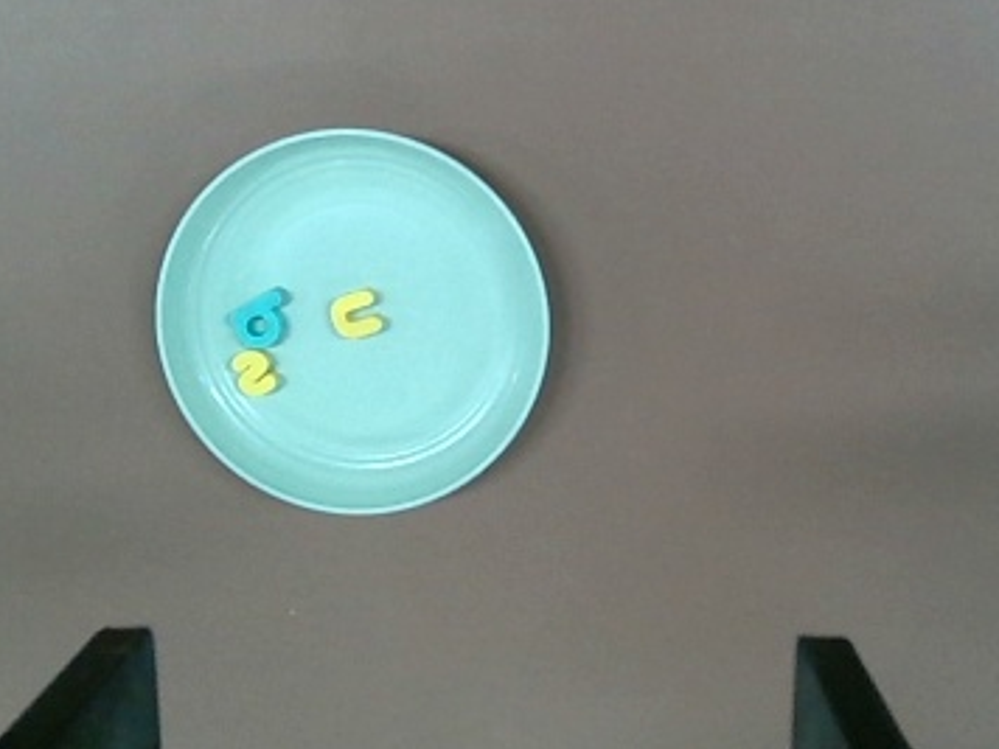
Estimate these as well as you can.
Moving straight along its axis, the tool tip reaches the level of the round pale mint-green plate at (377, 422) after 16 in.
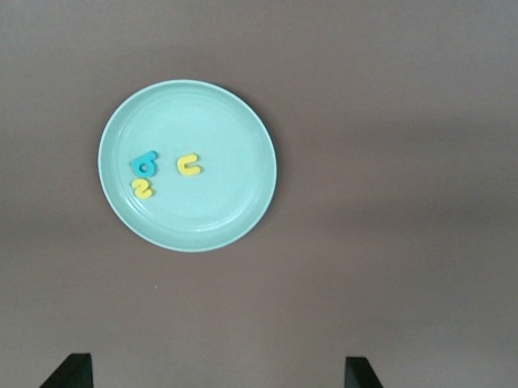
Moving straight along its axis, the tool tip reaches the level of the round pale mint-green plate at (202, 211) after 14 in.
